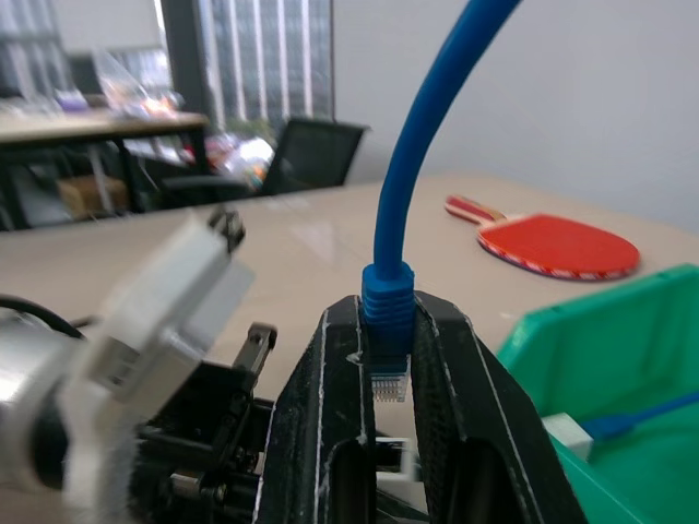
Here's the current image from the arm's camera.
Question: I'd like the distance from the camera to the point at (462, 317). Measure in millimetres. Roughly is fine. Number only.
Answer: 81

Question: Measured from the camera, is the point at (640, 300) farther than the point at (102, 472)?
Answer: yep

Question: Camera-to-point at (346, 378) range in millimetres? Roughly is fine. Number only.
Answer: 65

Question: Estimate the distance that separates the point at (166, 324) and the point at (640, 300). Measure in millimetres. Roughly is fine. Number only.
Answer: 236

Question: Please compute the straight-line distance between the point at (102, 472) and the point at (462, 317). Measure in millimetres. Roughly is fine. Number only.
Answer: 123

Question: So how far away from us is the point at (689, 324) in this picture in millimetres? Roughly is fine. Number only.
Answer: 247

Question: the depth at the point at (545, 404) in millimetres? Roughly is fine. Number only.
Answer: 213

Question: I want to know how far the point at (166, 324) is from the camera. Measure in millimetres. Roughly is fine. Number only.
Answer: 115

